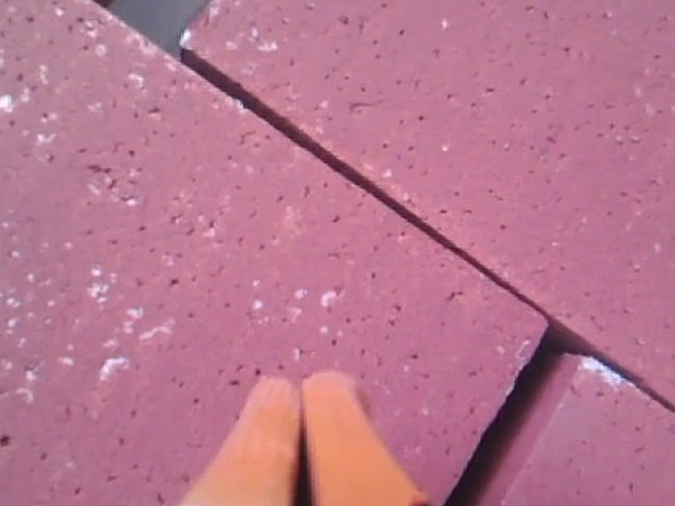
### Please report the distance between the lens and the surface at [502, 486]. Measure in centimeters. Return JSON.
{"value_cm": 18.6}

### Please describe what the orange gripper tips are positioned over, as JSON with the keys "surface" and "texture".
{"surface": "reddish block", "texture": "pitted, with pale specks"}

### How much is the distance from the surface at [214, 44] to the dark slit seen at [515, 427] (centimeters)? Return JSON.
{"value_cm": 11.9}

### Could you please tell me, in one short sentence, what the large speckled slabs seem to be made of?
They seem to be made of fired clay or a similar masonry material.

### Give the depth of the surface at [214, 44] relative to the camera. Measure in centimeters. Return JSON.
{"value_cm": 18.7}

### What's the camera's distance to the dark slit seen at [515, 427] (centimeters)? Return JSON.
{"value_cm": 19.0}

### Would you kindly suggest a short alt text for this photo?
Orange gripper tips above reddish, pitted blocks

